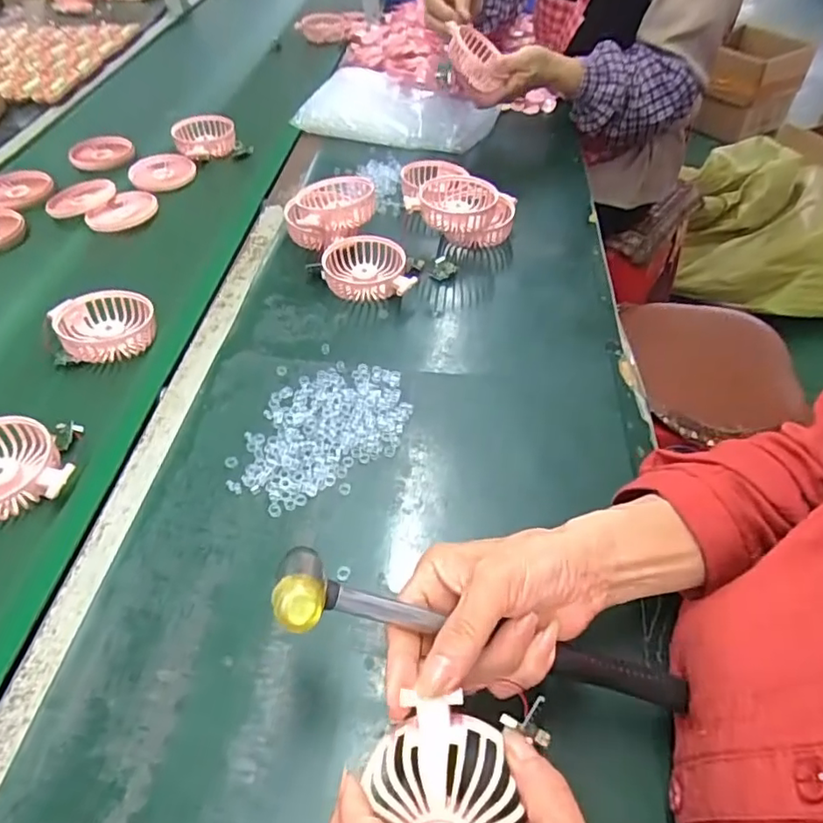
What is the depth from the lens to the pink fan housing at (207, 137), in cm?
85.2
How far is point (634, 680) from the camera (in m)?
0.29
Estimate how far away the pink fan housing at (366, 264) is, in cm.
64.0
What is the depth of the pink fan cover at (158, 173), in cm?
80.6
